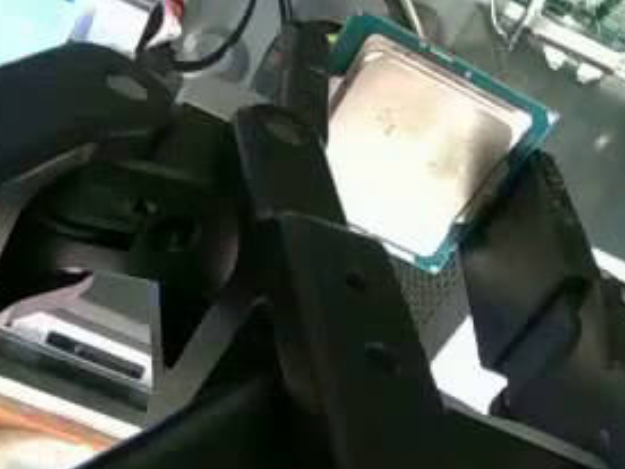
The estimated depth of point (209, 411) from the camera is 7.8 cm.
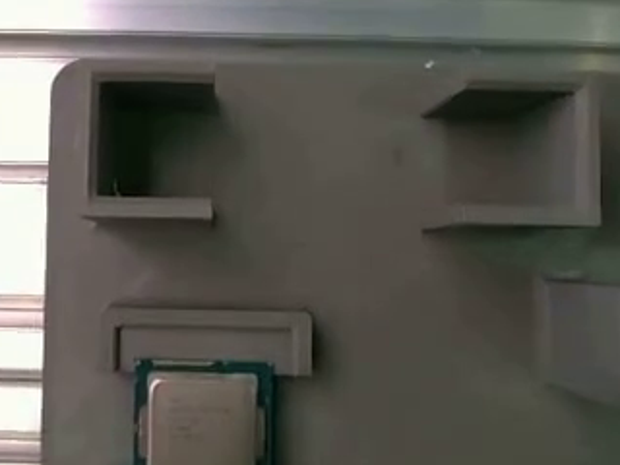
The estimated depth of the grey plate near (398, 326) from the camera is 22.7 cm.
